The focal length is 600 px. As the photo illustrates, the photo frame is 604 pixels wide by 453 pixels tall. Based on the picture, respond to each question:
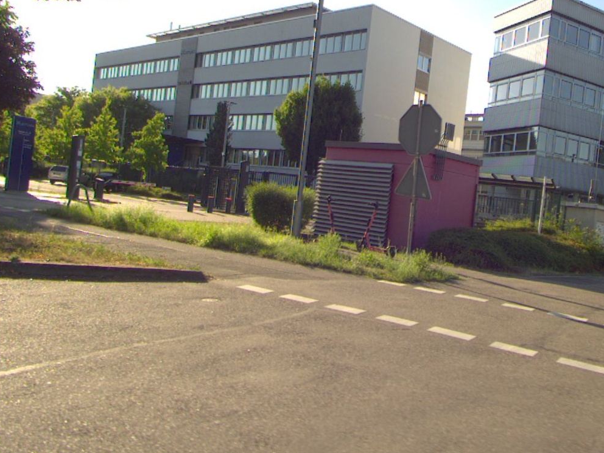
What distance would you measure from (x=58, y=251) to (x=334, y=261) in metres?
4.43

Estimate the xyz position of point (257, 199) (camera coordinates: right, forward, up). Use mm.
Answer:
(-1435, 20345, 890)

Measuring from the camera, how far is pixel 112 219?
47.8ft

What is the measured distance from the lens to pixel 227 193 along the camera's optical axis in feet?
130

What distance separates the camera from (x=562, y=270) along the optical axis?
15.3 meters

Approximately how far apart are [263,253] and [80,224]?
17.0 ft

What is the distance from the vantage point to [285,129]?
4994 centimetres

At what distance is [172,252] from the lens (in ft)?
35.8

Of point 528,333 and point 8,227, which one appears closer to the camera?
point 528,333

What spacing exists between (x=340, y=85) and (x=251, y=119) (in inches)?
752

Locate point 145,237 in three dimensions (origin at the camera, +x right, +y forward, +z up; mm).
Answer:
(-3233, 12952, -217)

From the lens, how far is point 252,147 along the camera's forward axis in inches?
2566

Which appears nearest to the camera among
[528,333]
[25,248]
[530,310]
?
[528,333]

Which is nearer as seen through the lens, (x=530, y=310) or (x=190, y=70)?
(x=530, y=310)

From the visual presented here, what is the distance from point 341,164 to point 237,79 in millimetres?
52303

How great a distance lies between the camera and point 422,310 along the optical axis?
24.4 ft

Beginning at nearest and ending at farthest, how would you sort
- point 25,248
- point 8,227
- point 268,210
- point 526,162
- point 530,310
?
point 530,310, point 25,248, point 8,227, point 268,210, point 526,162

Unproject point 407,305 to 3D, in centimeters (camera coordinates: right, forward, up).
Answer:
(139, 775, -100)

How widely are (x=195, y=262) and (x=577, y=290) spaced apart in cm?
705

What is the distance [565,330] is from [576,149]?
3610cm

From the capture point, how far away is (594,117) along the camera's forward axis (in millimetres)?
39348

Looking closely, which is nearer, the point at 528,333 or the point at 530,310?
the point at 528,333

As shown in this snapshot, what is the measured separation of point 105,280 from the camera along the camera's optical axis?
8066 mm
